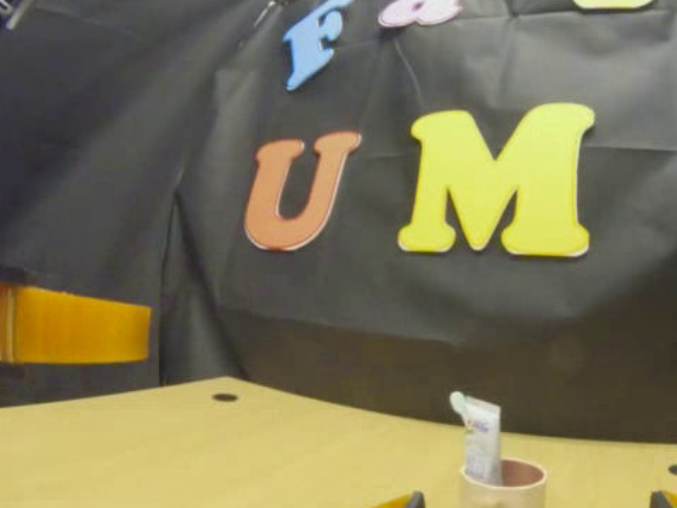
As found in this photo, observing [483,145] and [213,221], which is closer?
[483,145]

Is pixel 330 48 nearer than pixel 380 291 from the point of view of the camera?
No

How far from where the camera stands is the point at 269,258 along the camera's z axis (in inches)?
42.53

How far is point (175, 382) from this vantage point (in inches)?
51.40

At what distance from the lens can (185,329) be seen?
50.72 inches

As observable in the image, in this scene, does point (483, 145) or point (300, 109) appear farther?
point (300, 109)

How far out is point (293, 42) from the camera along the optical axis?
135.9cm

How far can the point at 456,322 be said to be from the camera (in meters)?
0.743

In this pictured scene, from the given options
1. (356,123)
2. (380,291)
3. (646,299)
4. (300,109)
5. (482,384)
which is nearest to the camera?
(646,299)

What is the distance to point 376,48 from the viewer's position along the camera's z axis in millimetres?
1087

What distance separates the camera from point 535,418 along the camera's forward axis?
0.656 meters

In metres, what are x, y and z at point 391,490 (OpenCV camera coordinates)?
(0.038, 0.315, 0.478)

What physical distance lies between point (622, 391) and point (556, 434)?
0.144m

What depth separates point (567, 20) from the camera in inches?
30.56

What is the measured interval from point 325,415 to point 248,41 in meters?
1.503

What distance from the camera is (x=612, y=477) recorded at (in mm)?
439

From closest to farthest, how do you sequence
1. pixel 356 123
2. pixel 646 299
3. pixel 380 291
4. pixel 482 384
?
1. pixel 646 299
2. pixel 482 384
3. pixel 380 291
4. pixel 356 123

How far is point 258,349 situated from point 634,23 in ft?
3.779

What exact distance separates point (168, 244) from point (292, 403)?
806 mm

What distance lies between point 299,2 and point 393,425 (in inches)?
62.53

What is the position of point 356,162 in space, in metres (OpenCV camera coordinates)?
(0.030, -0.227, 1.000)

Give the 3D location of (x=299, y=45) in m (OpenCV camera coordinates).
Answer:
(-0.206, -0.741, 1.332)

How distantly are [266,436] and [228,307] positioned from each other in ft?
1.679
